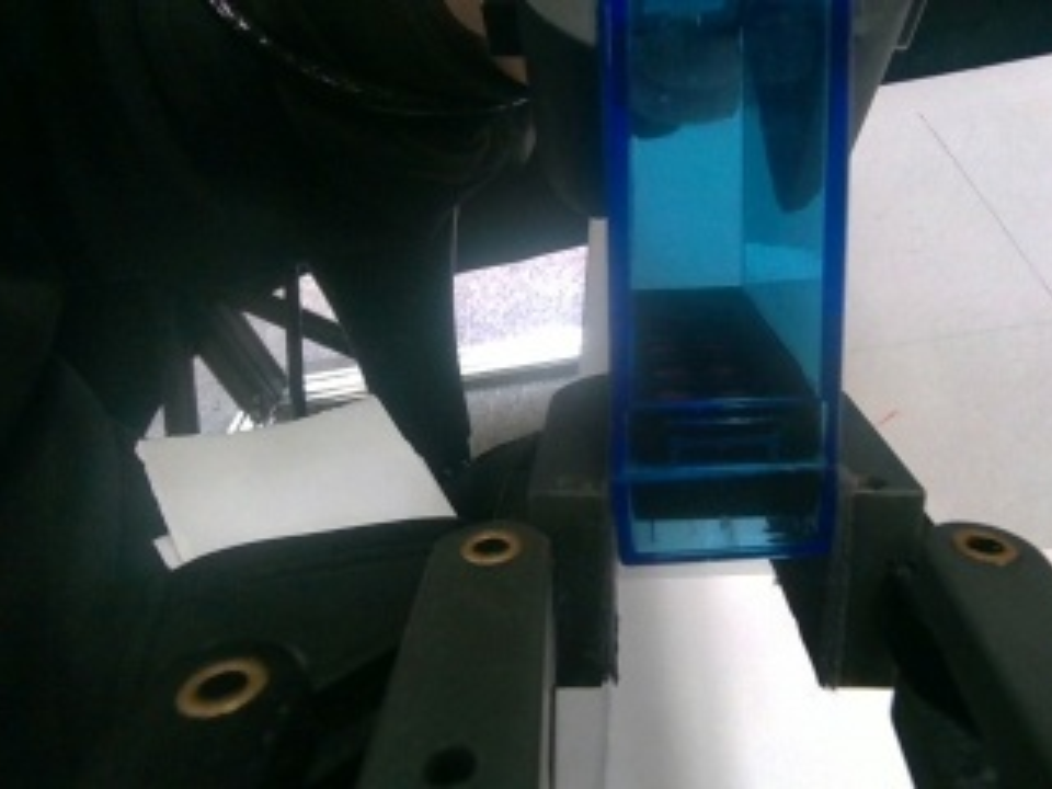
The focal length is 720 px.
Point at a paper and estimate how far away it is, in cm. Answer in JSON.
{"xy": [313, 475], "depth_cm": 29.0}
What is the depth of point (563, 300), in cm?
152.5
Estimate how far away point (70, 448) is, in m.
0.251
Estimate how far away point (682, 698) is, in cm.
20.0
